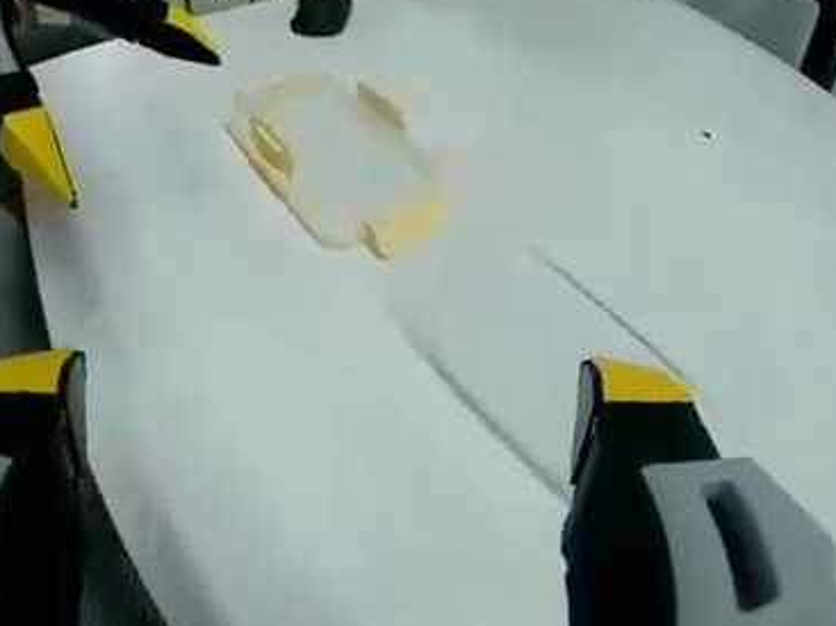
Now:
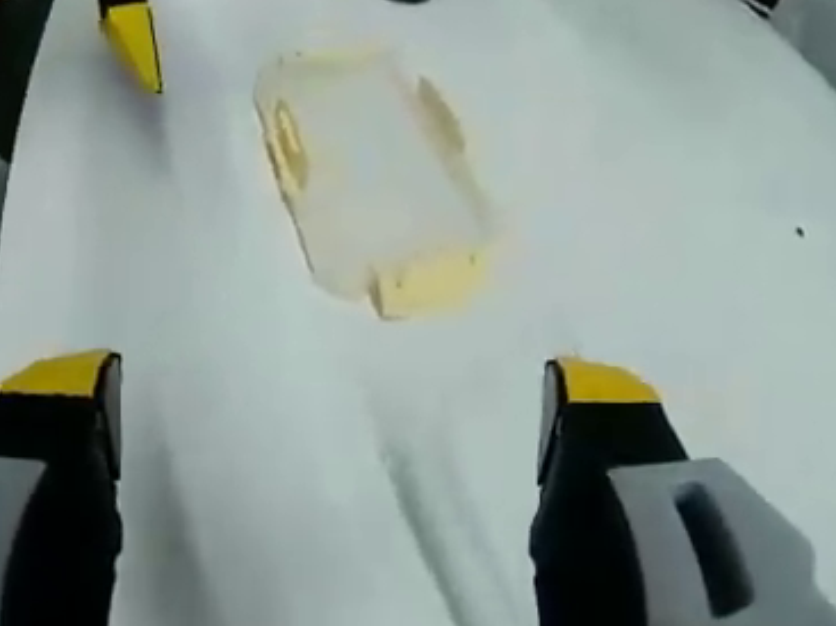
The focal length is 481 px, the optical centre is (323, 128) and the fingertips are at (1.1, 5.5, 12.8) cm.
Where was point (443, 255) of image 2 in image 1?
[413, 205]
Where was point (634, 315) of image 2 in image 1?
[582, 222]
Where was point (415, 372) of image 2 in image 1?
[418, 289]
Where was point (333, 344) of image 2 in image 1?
[348, 284]
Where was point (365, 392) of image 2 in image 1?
[384, 311]
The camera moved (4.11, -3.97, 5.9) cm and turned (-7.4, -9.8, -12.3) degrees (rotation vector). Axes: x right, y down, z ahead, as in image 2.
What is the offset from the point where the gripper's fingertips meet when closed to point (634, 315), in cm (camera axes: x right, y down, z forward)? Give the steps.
Same point in image 1: (582, 222)
Lens distortion: too large to triangulate
Depth: about 22.0 cm
Right of the camera: about 18.0 cm
Down from the camera: about 10.8 cm
Offset = (right, down, depth) - fingertips = (18.0, 10.8, 22.0) - (1.1, 5.5, 12.8) = (16.9, 5.3, 9.2) cm
Between the fingers? no
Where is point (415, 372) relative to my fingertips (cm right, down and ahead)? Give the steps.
Same point in image 1: (418, 289)
Lens distortion: too large to triangulate
Depth: about 19.8 cm
Right of the camera: about 4.2 cm
Down from the camera: about 11.2 cm
Offset = (right, down, depth) - fingertips = (4.2, 11.2, 19.8) - (1.1, 5.5, 12.8) = (3.1, 5.7, 7.0) cm
Between the fingers? no
